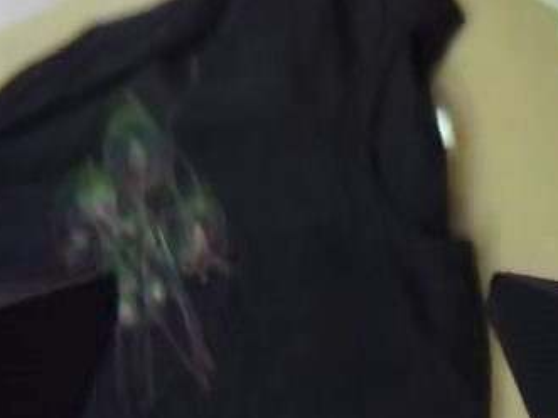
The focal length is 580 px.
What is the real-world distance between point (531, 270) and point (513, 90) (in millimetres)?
111

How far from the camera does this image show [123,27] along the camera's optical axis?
0.48 m

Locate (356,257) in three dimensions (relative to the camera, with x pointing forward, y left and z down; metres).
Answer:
(0.342, -0.046, 0.029)

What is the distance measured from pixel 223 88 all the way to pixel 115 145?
0.11 metres

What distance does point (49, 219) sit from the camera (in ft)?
1.55

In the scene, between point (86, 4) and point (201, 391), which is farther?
point (86, 4)

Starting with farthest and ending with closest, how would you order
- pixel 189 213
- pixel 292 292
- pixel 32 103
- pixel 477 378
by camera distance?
1. pixel 32 103
2. pixel 189 213
3. pixel 292 292
4. pixel 477 378

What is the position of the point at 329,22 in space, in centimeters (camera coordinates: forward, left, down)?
(38.8, -3.5, -12.9)

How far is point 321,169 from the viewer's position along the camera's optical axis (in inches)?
14.62

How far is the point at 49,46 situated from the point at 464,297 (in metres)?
0.46

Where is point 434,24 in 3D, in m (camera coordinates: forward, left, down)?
(0.357, -0.102, -0.120)

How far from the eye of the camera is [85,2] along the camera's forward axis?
0.53 meters

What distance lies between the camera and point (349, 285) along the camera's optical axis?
0.34m

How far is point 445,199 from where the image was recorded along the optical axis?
330 mm

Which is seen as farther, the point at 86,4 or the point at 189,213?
the point at 86,4

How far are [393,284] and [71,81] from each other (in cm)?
34.2

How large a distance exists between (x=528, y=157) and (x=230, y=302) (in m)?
0.21

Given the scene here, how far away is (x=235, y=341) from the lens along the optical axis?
36.9 centimetres

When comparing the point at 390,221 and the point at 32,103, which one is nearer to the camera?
the point at 390,221

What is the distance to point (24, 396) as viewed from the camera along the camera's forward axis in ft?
0.24

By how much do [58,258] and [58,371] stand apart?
0.40m

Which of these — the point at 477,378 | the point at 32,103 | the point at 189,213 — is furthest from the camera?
the point at 32,103

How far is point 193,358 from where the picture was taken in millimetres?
380
